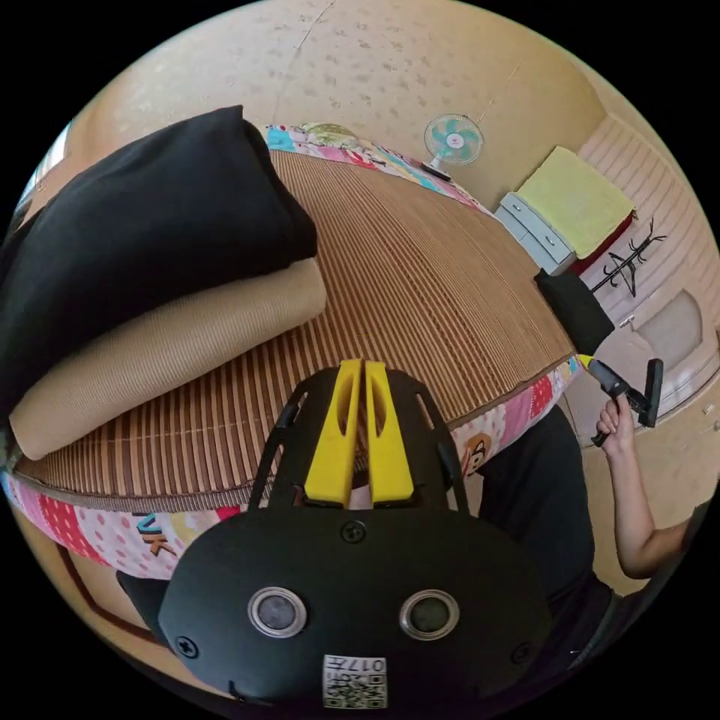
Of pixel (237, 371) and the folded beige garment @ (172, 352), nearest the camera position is the folded beige garment @ (172, 352).
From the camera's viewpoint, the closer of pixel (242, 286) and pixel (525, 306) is pixel (242, 286).
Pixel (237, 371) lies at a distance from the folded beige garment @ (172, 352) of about 2.7 inches.
